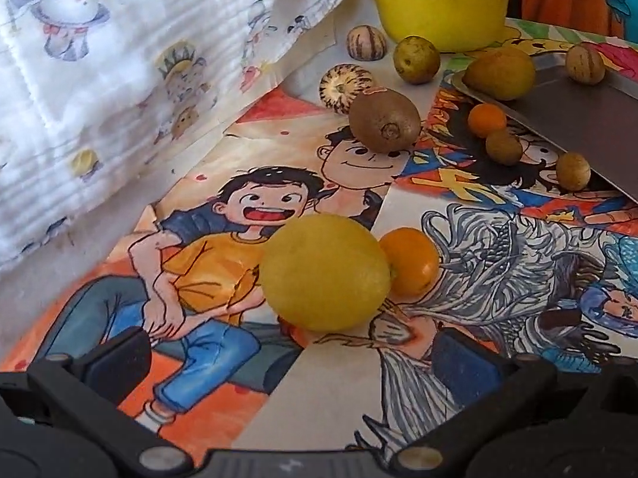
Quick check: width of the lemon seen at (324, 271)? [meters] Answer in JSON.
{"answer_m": 0.060}
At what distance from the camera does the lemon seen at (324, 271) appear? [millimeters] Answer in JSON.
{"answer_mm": 188}
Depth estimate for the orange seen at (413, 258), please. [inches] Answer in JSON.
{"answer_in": 8.3}
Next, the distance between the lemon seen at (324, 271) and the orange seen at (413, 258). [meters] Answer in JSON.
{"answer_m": 0.052}
